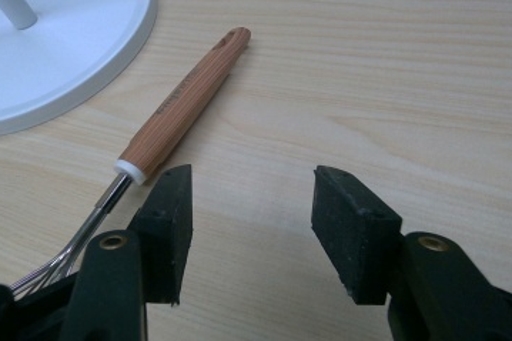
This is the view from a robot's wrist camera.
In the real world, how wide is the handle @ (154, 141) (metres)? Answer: 0.019 m
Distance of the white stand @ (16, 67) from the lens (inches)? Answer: 8.8 in
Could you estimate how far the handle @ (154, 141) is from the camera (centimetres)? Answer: 16.0 cm
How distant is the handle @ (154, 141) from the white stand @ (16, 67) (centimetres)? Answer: 14.4 cm
